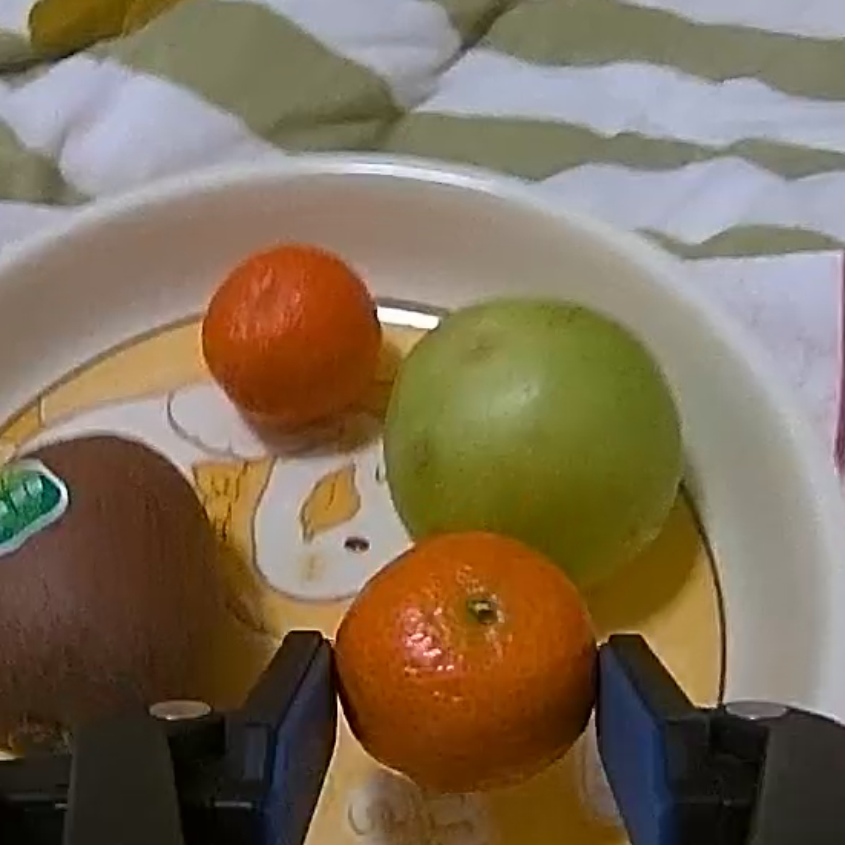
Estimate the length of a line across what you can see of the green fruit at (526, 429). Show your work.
True size ≈ 5.2 cm
Edge pixels: (392, 390), (681, 474)
Size in the image = sqrt((681 - 392)^2 + (474 - 390)^2) = 301 px
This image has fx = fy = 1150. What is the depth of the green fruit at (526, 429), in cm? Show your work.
Depth = focal length * true size / size in the image = 1150 * 5.2 / 301 = 19.9 cm
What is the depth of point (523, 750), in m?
0.135
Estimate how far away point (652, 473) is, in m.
0.189
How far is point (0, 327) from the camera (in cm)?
23.9
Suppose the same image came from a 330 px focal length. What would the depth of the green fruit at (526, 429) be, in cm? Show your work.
Depth = focal length * true size / size in the image = 330 * 5.2 / 301 = 5.7 cm
